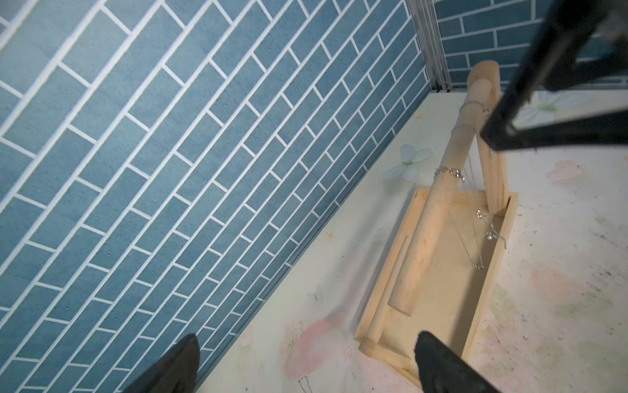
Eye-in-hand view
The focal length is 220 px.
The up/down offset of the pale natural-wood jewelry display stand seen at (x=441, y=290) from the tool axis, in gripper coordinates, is 0.184 m down.
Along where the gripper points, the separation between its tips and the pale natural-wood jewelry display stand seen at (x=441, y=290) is 0.205 m.
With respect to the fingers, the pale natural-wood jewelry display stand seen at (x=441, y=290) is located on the right.
